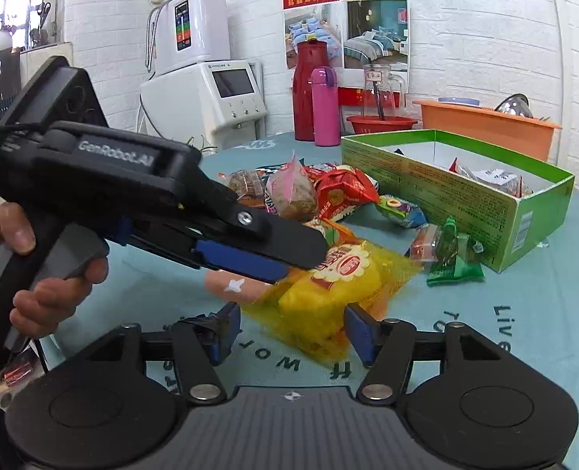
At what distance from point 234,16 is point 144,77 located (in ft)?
1.36

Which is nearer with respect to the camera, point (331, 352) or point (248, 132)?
point (331, 352)

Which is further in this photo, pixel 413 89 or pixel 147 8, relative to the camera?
pixel 147 8

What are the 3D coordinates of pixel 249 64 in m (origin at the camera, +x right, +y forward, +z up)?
(-0.131, 0.816, 0.546)

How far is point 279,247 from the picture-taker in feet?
0.36

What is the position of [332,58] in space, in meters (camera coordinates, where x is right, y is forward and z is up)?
(0.113, 0.681, 0.477)

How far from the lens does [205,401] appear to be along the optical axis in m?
0.05

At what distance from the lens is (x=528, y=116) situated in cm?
35.4

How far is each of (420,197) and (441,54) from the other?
543mm

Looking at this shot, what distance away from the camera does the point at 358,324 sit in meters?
0.10

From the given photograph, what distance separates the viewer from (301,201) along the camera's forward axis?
234mm

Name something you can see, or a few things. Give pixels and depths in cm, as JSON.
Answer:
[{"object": "yellow bread packet", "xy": [331, 294], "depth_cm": 14.2}, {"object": "pink flask", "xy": [325, 106], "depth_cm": 59.8}, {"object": "green wrapped sweet", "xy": [453, 255], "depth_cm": 19.2}, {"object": "long green box", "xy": [449, 185], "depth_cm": 22.4}]

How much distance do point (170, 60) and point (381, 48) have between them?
635 mm

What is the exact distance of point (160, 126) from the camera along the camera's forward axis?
874 mm

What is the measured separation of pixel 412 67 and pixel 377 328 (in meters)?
0.73

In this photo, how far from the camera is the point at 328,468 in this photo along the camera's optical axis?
36mm

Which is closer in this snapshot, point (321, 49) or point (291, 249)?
point (291, 249)

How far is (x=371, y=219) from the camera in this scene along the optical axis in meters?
0.30
